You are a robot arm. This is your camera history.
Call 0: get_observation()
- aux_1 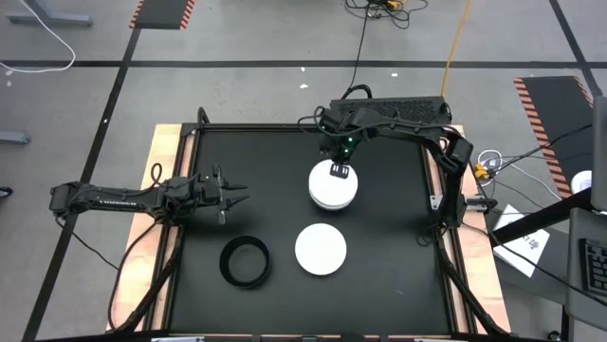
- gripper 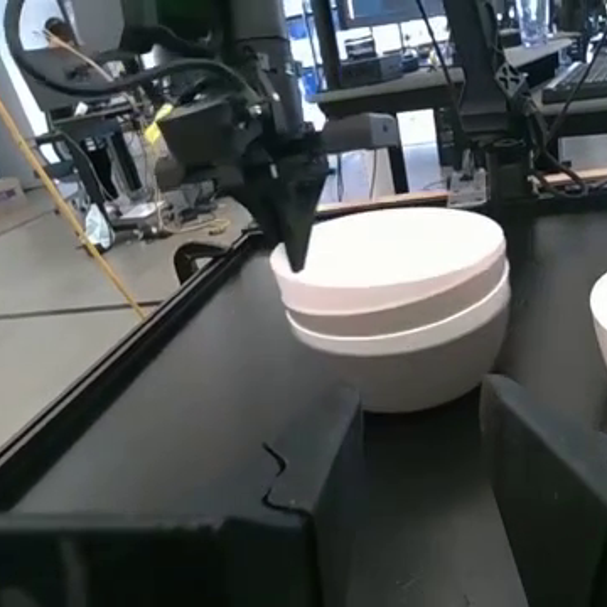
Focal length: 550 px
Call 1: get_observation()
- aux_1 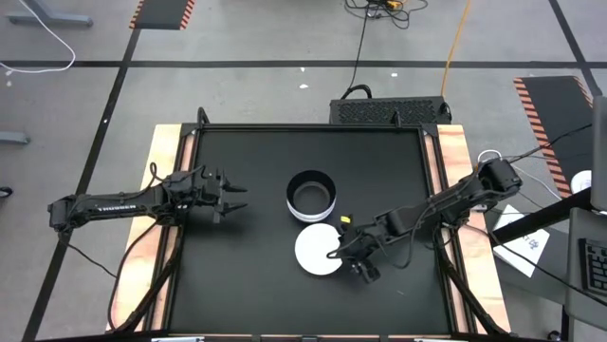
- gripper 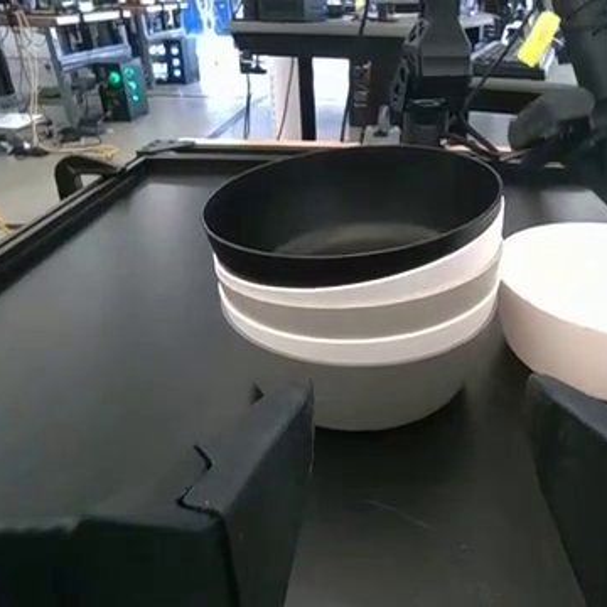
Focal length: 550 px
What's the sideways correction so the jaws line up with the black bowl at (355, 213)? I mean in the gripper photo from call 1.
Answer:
For the black bowl at (355, 213): 1.0 inches to the left.
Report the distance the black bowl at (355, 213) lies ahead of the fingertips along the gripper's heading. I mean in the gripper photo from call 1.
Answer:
11.2 inches or so.
